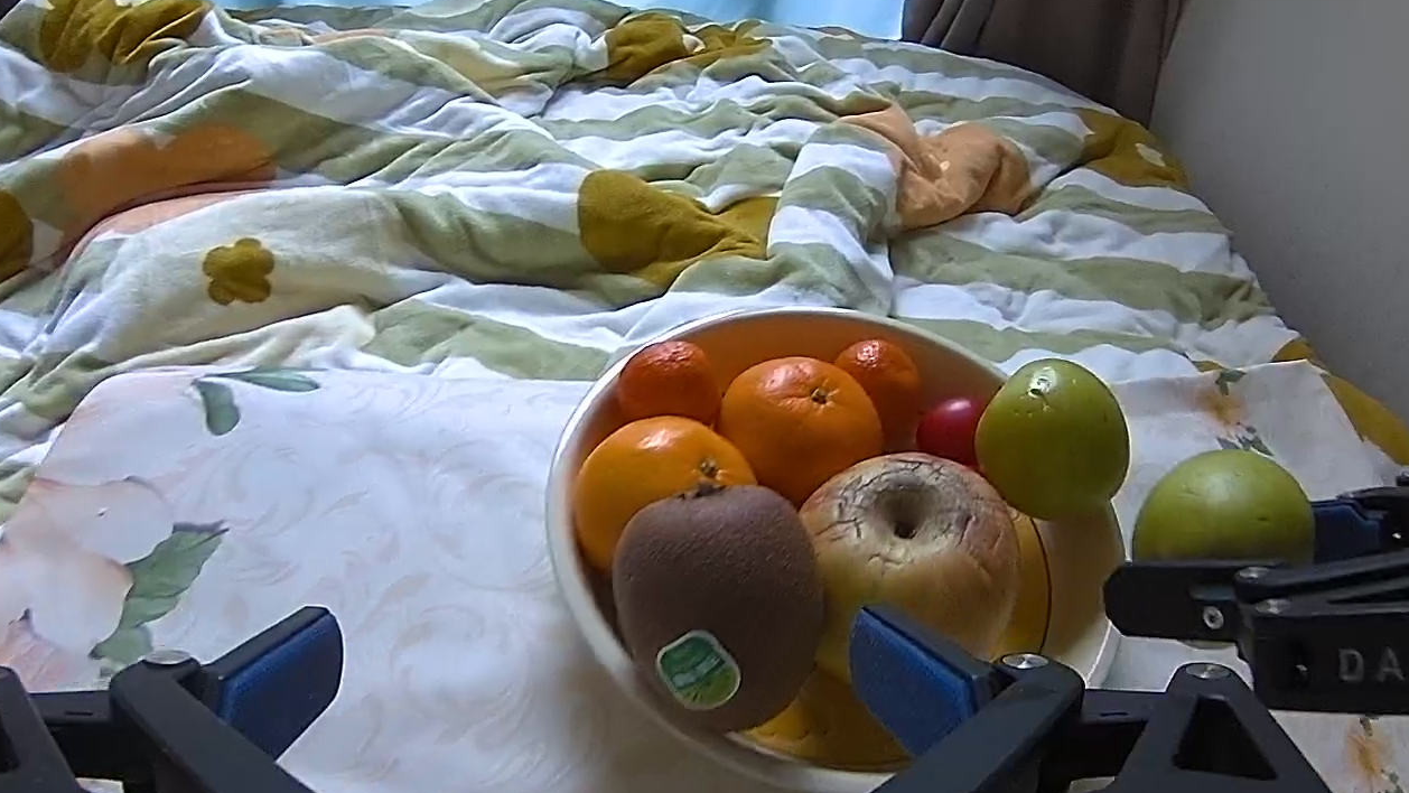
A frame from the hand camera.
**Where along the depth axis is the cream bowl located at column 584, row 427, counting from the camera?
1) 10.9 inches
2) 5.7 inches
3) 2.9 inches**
1

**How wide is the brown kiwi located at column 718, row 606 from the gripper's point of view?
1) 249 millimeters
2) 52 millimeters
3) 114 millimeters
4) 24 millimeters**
2

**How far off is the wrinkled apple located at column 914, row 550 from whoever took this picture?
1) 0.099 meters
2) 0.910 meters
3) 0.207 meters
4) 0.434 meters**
3

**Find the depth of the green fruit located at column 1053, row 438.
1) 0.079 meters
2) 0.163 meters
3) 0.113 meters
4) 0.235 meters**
4

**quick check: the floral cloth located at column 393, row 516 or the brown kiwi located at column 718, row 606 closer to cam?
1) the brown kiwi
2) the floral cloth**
1

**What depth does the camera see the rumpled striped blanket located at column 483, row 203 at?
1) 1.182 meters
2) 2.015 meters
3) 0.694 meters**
3

